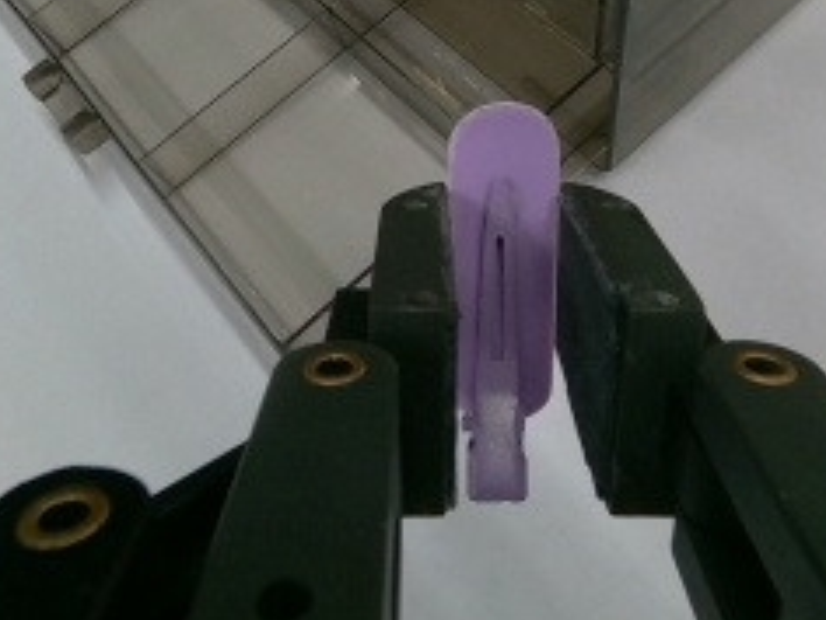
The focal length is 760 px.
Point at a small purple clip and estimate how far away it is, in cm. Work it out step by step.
Position in the image: (502, 271)
Endpoints: (502, 103), (502, 499)
Size in pixels = 499 − 103 = 396 px
Physical size ≈ 4.7 cm
Depth = focal length × physical size / size in pixels = 760 × 4.7 / 396 = 9.0 cm
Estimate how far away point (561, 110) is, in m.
0.171
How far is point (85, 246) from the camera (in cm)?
20.9
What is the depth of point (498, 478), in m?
0.090
